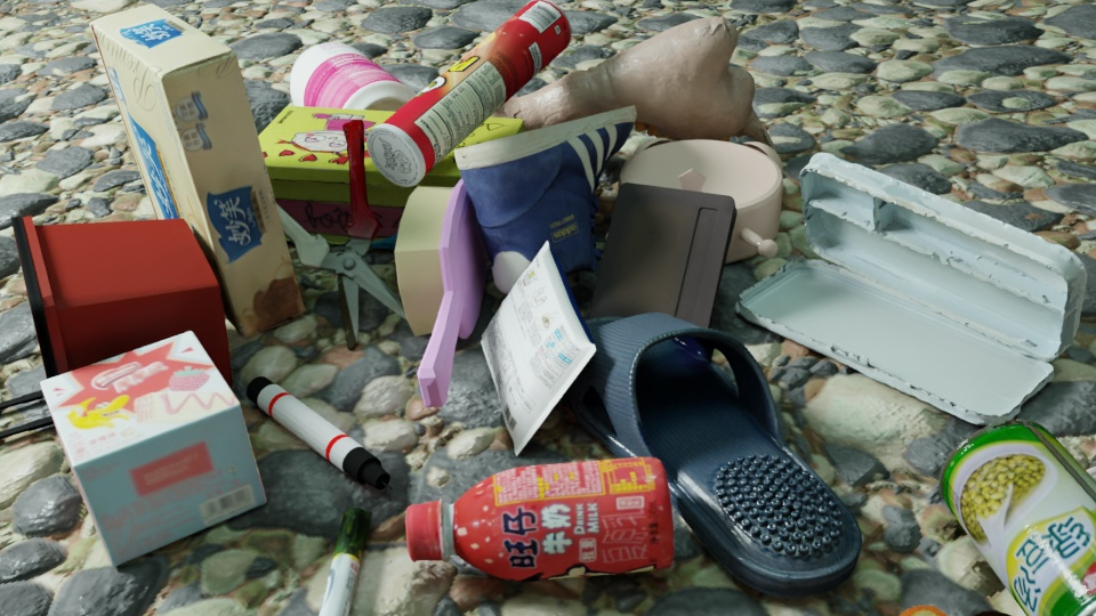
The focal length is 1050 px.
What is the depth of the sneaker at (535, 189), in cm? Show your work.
Edges: (457, 167), (636, 116)
Actual size across the line of sight: about 14.4 cm
Apparent size = sqrt((636 - 457)^2 + (167 - 116)^2) = 186 px
Depth = focal length * actual size / apparent size = 1050 * 14.4 / 186 = 81.3 cm
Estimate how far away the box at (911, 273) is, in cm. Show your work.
Edges: (799, 182), (1081, 311)
Actual size across the line of sight: about 20.6 cm
Apparent size = sqrt((1081 - 799)^2 + (311 - 182)^2) = 310 px
Depth = focal length * actual size / apparent size = 1050 * 20.6 / 310 = 69.8 cm
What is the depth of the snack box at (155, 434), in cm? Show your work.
Edges: (119, 354), (194, 534)
Actual size across the line of sight: about 11.4 cm
Apparent size = sqrt((194 - 119)^2 + (534 - 354)^2) = 195 px
Depth = focal length * actual size / apparent size = 1050 * 11.4 / 195 = 61.4 cm
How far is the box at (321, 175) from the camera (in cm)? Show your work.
Edges: (272, 118), (518, 132)
Actual size across the line of sight: about 20.8 cm
Apparent size = sqrt((518 - 272)^2 + (132 - 118)^2) = 246 px
Depth = focal length * actual size / apparent size = 1050 * 20.8 / 246 = 88.8 cm
